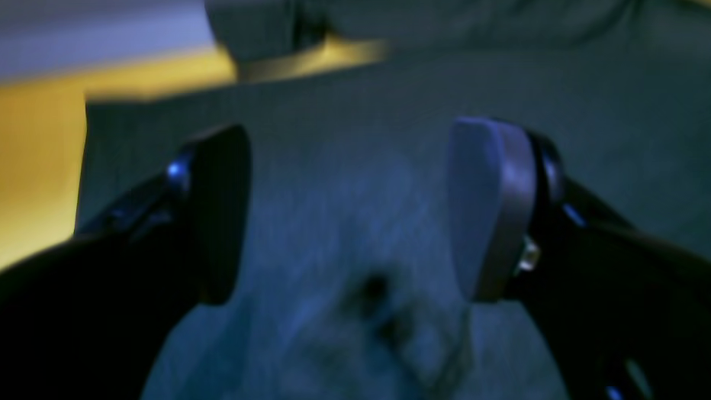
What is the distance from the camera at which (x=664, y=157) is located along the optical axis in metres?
0.349

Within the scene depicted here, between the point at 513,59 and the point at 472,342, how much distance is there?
29.1 cm

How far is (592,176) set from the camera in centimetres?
33.6

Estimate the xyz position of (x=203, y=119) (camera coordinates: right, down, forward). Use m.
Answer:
(-0.130, -0.069, 0.352)

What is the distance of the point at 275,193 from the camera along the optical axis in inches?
12.25

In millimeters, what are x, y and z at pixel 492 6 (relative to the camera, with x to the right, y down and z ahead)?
(153, -217, 450)

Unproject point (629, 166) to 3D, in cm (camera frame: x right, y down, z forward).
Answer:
(22.9, -2.8, 34.2)

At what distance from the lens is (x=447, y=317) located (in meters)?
0.260

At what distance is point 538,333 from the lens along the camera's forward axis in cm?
25.7

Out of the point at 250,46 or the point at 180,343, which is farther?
the point at 250,46

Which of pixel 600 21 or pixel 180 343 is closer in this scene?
pixel 180 343

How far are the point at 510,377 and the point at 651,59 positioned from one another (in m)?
0.375

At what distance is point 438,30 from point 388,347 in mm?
323

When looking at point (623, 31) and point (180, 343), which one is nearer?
point (180, 343)

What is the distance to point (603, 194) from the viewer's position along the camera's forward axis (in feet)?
1.073

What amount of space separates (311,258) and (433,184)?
10.9 centimetres

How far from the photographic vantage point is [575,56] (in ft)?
1.375

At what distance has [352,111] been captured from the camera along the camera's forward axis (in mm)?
358

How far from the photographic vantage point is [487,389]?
0.783 feet

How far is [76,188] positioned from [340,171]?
0.201m
